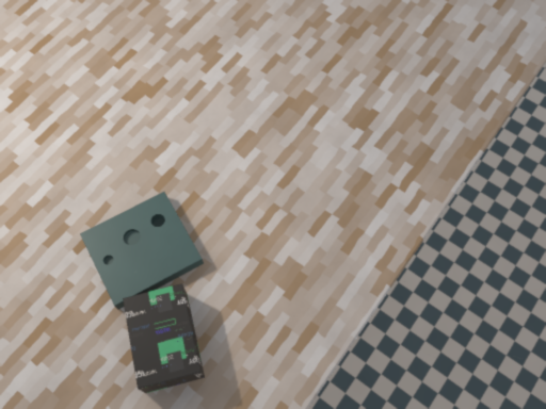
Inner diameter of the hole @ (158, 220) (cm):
1.7
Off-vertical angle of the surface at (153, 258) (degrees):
90
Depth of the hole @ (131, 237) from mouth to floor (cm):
0.6
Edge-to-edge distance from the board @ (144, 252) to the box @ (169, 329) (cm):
0.6
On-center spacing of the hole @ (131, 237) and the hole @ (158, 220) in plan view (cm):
3.5
